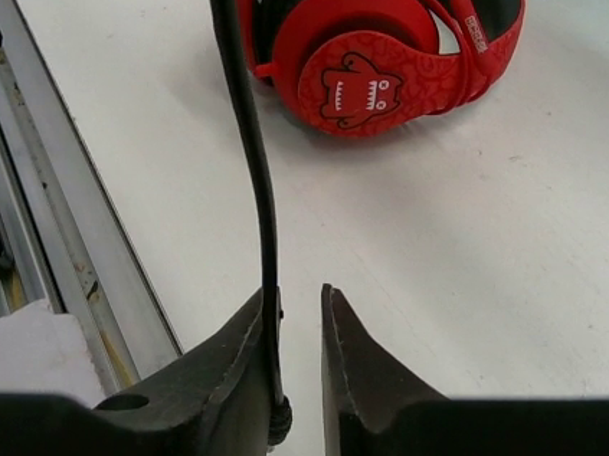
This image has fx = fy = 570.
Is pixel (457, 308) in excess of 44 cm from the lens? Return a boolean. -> False
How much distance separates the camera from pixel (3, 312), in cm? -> 27.1 cm
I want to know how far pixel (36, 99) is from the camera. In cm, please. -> 37.5 cm
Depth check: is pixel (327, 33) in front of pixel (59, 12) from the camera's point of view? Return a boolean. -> True
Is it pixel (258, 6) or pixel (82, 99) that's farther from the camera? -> Pixel (82, 99)
